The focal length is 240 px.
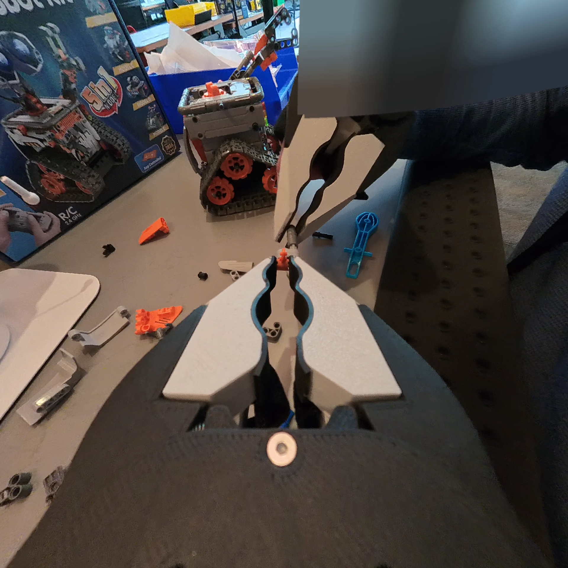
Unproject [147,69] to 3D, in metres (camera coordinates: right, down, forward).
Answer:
(-0.264, -0.416, 0.462)

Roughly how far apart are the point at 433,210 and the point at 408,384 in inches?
9.91

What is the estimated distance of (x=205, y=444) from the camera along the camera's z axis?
5.0 cm

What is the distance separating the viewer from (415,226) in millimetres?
245

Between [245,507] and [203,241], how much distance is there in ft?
0.95

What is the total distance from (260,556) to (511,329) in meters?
0.22

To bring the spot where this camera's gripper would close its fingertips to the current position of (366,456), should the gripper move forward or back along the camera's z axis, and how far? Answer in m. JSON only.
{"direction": "back", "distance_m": 0.104}

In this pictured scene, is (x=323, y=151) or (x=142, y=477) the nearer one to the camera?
(x=142, y=477)

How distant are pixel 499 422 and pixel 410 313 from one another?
0.08 meters

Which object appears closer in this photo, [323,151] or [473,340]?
[473,340]

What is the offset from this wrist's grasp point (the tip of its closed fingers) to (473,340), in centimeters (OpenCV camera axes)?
(13.5, 5.6, 1.9)

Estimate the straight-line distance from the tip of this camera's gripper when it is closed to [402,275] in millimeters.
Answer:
121

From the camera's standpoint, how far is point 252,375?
2.70 inches

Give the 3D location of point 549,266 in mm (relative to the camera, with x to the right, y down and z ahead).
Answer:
(210, -14, 189)

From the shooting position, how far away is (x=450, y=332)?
17.6 cm

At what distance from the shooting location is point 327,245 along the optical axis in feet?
0.89

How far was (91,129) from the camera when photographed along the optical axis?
13.06 inches

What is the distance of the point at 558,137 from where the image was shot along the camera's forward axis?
0.26 m

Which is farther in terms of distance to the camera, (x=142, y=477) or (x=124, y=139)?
(x=124, y=139)

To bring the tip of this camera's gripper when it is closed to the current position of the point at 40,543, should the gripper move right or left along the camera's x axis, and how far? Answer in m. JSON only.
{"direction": "left", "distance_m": 0.042}

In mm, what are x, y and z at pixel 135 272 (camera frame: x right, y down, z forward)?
(-174, -14, 278)

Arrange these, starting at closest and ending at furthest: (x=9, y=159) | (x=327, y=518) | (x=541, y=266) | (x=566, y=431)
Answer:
(x=327, y=518), (x=566, y=431), (x=541, y=266), (x=9, y=159)

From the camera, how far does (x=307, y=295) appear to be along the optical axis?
0.10 metres

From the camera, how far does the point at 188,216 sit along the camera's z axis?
33.4 centimetres

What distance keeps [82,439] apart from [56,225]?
0.975ft

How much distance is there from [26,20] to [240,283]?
414 mm

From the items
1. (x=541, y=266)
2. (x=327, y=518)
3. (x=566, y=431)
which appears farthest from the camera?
(x=541, y=266)
